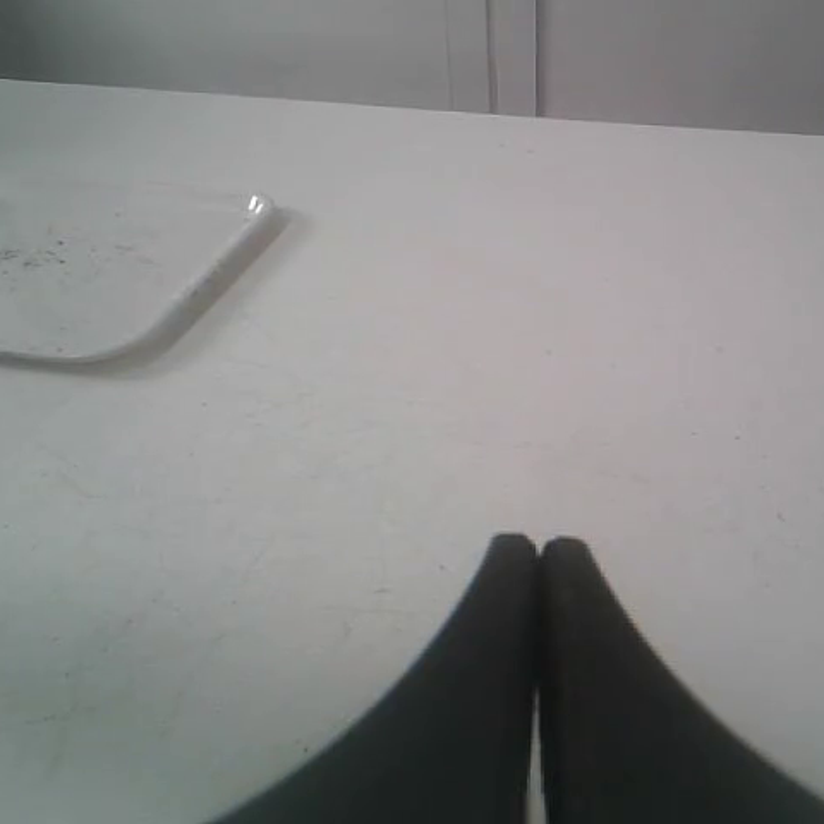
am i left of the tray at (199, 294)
no
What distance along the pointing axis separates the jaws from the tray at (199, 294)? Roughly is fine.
About 14 in along the axis.
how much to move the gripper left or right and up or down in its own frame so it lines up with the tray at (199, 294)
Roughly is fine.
Move the gripper 7 in left and 2 in down.
